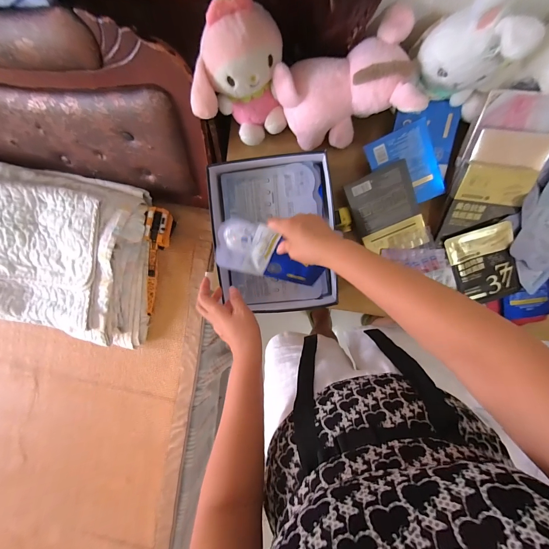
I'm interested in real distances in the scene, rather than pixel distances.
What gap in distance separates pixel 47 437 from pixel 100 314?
54.6 cm

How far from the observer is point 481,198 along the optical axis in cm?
53.8

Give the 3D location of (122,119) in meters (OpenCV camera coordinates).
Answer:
(-0.297, -0.303, 0.552)

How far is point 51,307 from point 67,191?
29.5 centimetres

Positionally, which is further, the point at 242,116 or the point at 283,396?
the point at 242,116

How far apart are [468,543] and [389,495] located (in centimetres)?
4.9

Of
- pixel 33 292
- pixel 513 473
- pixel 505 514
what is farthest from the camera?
pixel 33 292

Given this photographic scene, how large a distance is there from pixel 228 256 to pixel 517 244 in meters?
0.58

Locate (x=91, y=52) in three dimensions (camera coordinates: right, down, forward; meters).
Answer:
(-0.307, -0.372, 0.472)

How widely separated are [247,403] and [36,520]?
1181 millimetres

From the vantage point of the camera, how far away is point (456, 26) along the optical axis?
403mm

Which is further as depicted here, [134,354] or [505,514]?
[134,354]

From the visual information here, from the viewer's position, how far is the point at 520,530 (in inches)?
6.35

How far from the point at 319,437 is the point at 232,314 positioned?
0.20 m

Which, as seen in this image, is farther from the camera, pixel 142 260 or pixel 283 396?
pixel 142 260

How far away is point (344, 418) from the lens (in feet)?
1.19

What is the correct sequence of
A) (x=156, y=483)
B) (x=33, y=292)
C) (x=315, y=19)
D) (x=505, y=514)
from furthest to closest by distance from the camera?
(x=156, y=483), (x=33, y=292), (x=315, y=19), (x=505, y=514)

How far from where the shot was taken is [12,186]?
2.121 feet

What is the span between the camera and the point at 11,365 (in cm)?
87.3

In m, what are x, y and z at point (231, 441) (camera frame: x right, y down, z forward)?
(-0.058, 0.224, 0.378)

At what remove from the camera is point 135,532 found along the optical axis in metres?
0.87

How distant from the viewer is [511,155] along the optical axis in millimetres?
510

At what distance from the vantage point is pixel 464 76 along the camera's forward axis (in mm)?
439
